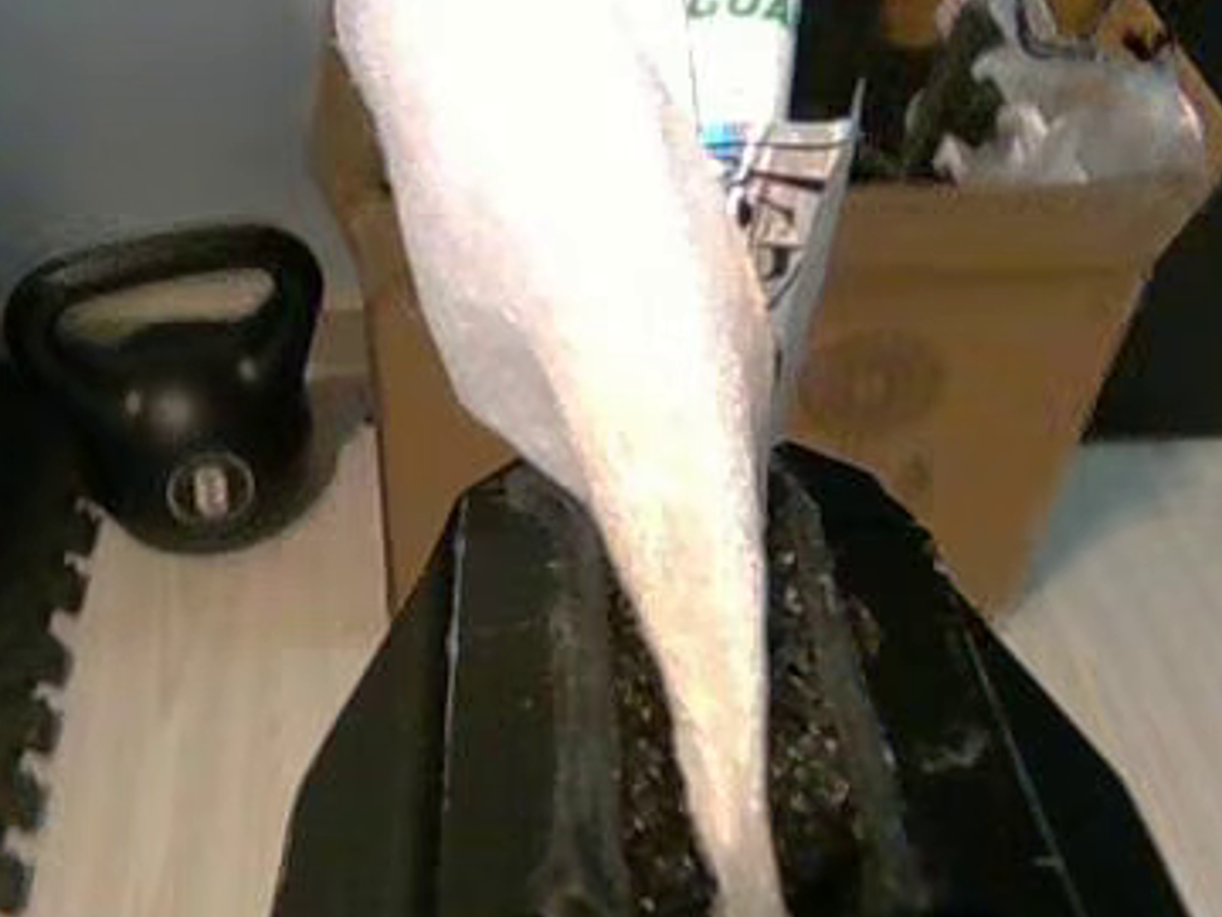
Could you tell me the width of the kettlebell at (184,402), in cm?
17 cm.
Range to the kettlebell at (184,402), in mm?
908 mm.
